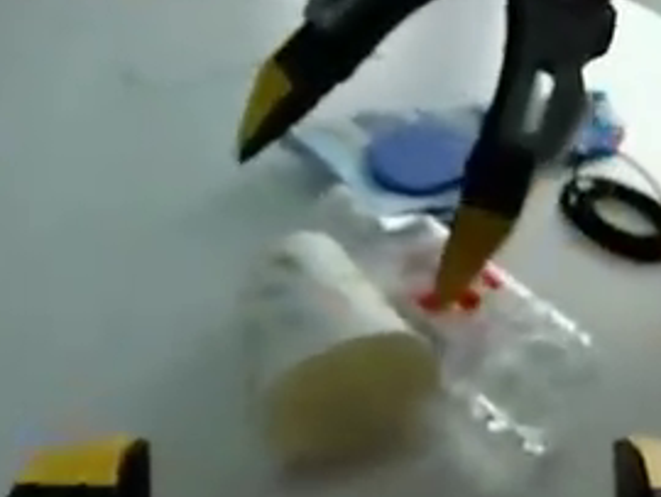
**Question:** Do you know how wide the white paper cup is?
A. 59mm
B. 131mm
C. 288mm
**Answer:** A

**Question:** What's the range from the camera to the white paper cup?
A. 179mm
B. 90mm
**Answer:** A

